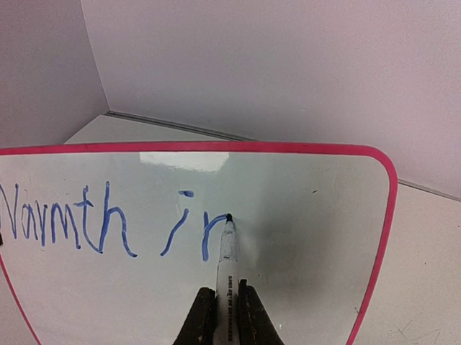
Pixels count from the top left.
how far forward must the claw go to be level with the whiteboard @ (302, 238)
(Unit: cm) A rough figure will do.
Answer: 4 centimetres from the fingertips.
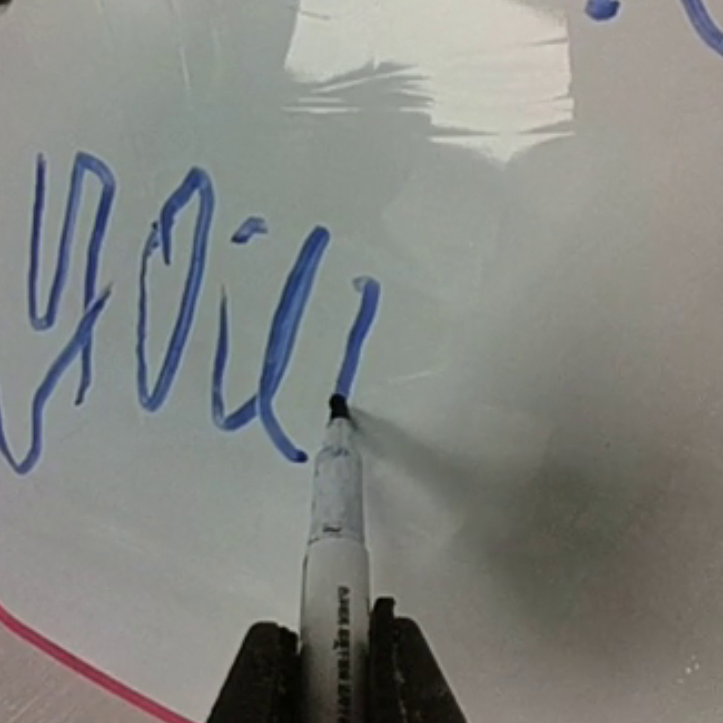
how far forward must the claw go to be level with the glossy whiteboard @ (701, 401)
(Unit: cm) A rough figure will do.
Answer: 3 centimetres from the fingertips.
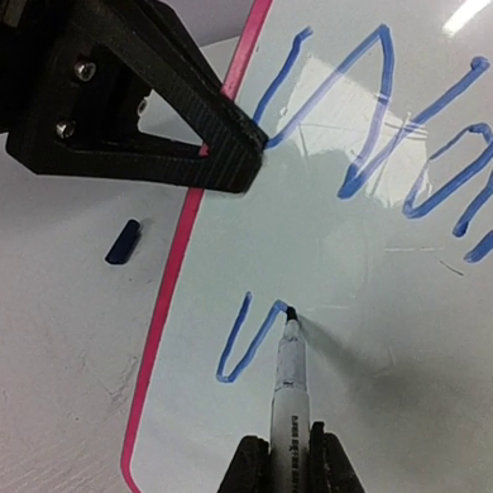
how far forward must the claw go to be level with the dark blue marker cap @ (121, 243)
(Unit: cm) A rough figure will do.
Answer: 24 centimetres from the fingertips.
